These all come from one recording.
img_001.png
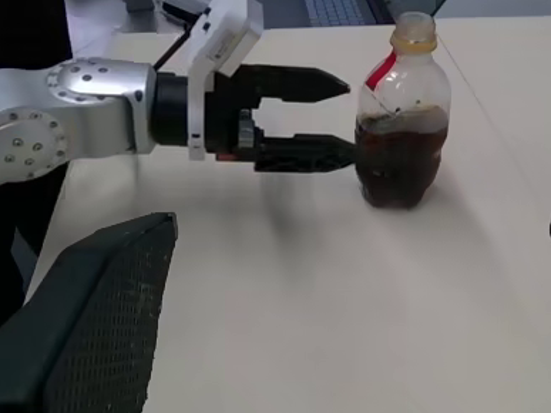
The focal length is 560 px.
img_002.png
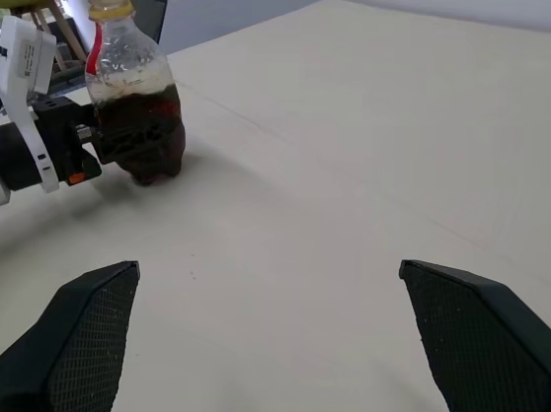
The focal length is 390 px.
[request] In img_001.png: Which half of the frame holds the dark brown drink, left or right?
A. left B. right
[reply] B
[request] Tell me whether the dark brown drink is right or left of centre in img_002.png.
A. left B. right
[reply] A
